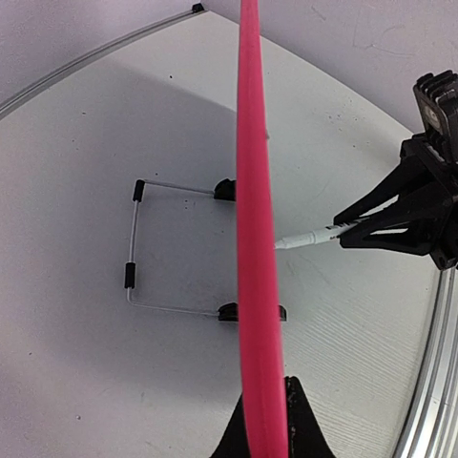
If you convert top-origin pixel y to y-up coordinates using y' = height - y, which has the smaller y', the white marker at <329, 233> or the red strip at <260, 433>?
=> The red strip
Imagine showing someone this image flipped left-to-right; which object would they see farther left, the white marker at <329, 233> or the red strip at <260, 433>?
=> The white marker
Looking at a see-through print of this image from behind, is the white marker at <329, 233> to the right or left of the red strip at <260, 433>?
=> Left
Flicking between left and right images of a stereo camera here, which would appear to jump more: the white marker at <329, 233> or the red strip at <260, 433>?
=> The red strip
